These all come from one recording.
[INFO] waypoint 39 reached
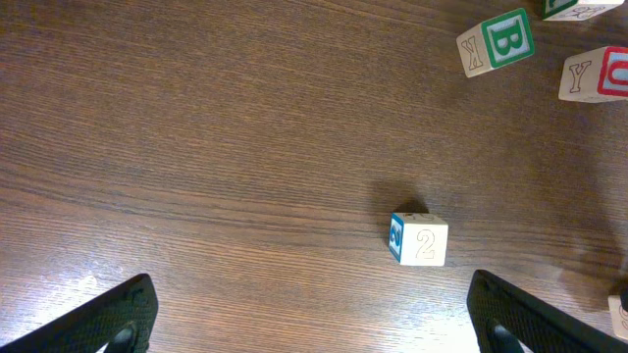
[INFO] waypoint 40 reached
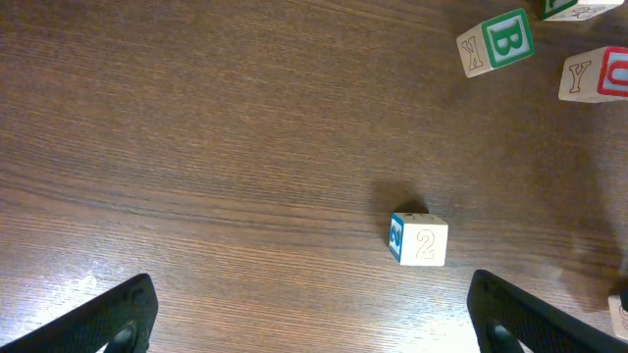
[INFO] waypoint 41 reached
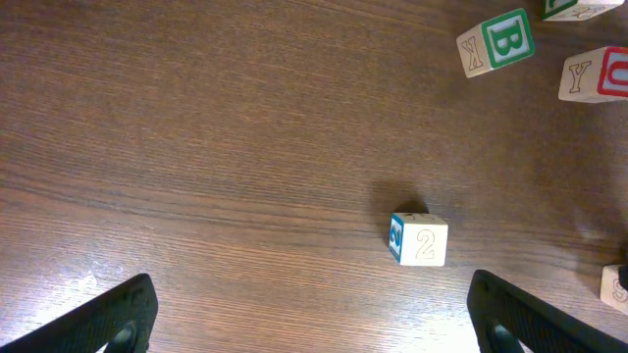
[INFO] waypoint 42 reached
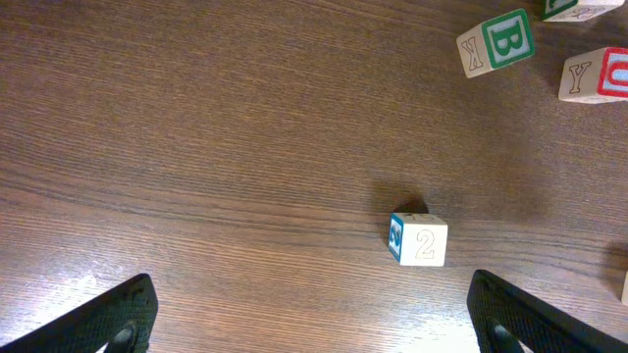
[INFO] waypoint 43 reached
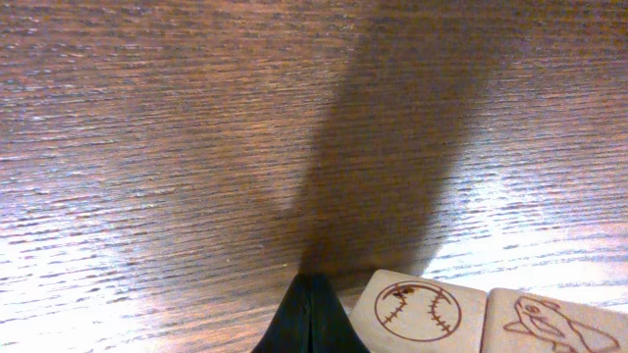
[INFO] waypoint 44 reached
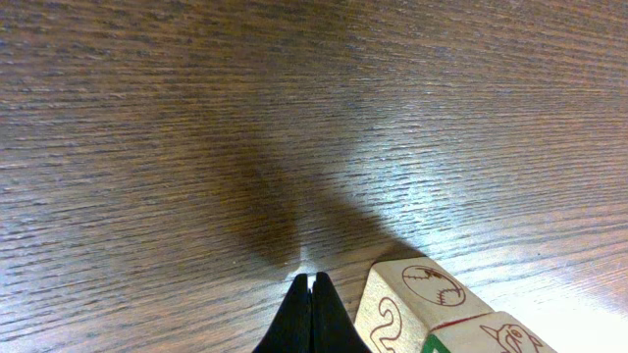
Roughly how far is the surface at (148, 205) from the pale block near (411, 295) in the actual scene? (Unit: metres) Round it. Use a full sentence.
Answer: Measured in 3D, the distance from the surface at (148, 205) to the pale block near (411, 295) is 0.08 metres.
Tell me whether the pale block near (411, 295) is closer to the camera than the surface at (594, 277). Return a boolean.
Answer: true
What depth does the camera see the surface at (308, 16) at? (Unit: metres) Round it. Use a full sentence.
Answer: The surface at (308, 16) appears at a camera distance of 0.08 metres.
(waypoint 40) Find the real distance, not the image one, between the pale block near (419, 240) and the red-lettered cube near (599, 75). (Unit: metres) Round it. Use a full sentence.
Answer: The vector from the pale block near (419, 240) to the red-lettered cube near (599, 75) has a length of 0.16 metres.
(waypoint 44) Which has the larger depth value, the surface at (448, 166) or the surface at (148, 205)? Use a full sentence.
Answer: Comparing how far the surface at (448, 166) and the surface at (148, 205) are from the camera, the farther is the surface at (448, 166).
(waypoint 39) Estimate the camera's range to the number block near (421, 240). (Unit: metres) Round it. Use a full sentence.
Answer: Along the camera's viewing axis, the number block near (421, 240) is 0.21 metres out.
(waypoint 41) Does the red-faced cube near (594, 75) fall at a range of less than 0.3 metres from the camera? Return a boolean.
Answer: true
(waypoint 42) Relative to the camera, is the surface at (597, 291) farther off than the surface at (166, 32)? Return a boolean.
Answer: true
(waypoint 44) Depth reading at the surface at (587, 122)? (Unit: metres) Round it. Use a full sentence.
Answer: The range from the camera to the surface at (587, 122) is 0.13 metres.
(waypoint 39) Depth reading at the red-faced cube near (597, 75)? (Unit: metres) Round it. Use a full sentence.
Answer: The red-faced cube near (597, 75) lies at roughly 0.20 metres from the camera.
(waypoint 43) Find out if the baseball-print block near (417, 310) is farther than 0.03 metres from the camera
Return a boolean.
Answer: true
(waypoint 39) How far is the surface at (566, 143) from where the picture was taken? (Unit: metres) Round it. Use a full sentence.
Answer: The surface at (566, 143) lies at roughly 0.24 metres from the camera.
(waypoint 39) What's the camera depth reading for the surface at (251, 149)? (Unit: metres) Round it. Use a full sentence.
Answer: The surface at (251, 149) has a depth from the camera of 0.23 metres.
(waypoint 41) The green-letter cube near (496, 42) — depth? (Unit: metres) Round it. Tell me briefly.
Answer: The green-letter cube near (496, 42) sits 0.20 metres from the camera.
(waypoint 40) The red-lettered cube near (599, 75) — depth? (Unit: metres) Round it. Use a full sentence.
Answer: In camera coordinates, the red-lettered cube near (599, 75) has a depth of 0.20 metres.
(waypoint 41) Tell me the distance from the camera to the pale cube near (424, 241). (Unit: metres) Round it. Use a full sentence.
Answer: The photo places the pale cube near (424, 241) at a depth of 0.21 metres.
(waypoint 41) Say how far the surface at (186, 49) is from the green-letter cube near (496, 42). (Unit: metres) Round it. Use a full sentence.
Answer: The surface at (186, 49) and the green-letter cube near (496, 42) are 0.20 metres apart.
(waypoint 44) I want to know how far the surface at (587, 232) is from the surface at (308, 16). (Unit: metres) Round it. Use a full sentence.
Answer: From the surface at (587, 232) to the surface at (308, 16) it is 0.19 metres.
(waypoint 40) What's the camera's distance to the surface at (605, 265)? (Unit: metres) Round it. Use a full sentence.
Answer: The camera is separated from the surface at (605, 265) by 0.25 metres.
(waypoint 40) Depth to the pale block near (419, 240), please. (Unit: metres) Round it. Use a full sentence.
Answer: The camera sees the pale block near (419, 240) at a depth of 0.21 metres.
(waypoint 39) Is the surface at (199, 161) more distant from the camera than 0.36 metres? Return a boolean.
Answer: false
